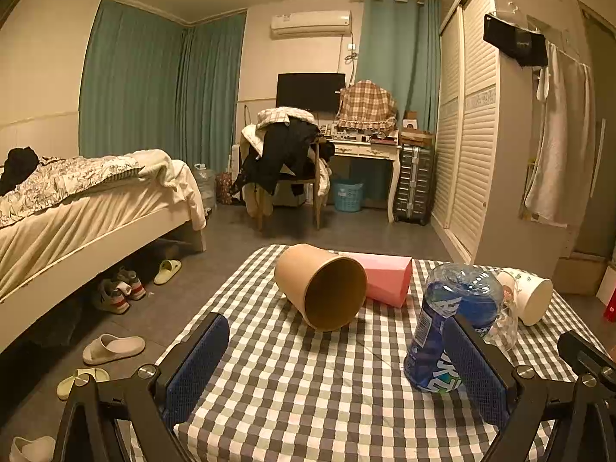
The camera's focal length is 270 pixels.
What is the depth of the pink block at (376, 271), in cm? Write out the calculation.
True size: about 5.9 cm
Edges: (374, 299), (378, 254)
Size in pixels = sqrt((378 - 374)^2 + (299 - 254)^2) = 45 px
Depth = focal length * true size / size in pixels = 270 * 5.9 / 45 = 35.4 cm
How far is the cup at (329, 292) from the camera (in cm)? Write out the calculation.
True size: about 11.4 cm
Edges: (274, 275), (362, 302)
Size in pixels = sqrt((362 - 274)^2 + (302 - 275)^2) = 92 px
Depth = focal length * true size / size in pixels = 270 * 11.4 / 92 = 33.5 cm
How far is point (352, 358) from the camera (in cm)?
25.4
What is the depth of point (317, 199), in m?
1.999
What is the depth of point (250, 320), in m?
0.294
